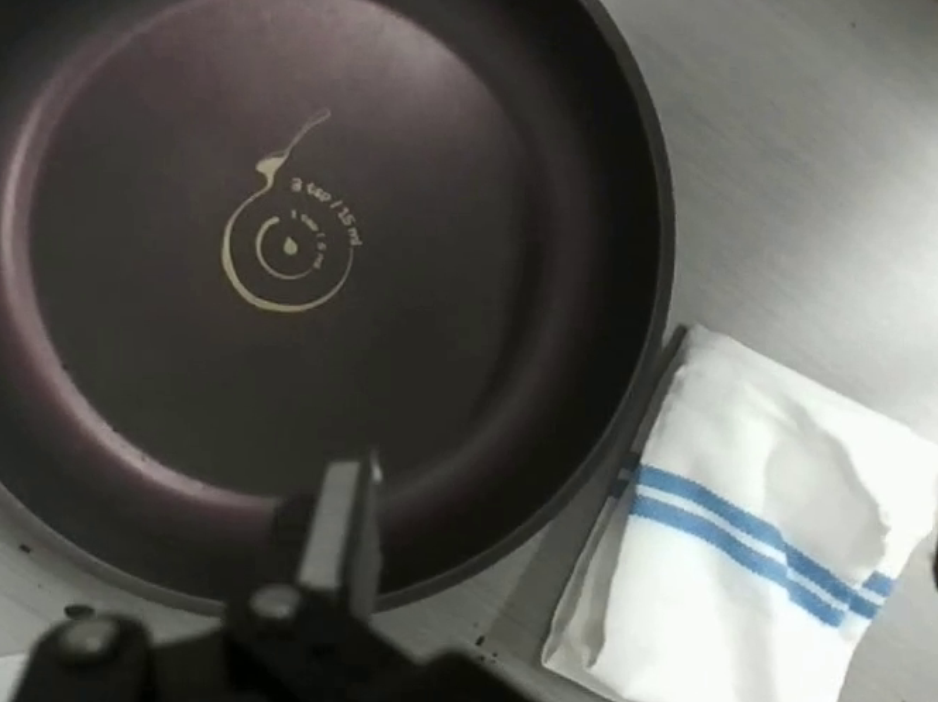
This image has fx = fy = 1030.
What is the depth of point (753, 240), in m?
0.507
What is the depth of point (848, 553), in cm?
51.4
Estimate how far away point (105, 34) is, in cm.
44.1
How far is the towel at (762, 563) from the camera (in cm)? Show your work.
Actual span ≈ 14.7 cm
Edge pixels: (615, 492), (874, 617)
Apparent span = √((874 − 615)² + (617 − 492)²) = 288 px
Depth = focal length × actual span ÷ apparent span = 1030 × 14.7 ÷ 288 = 52.6 cm
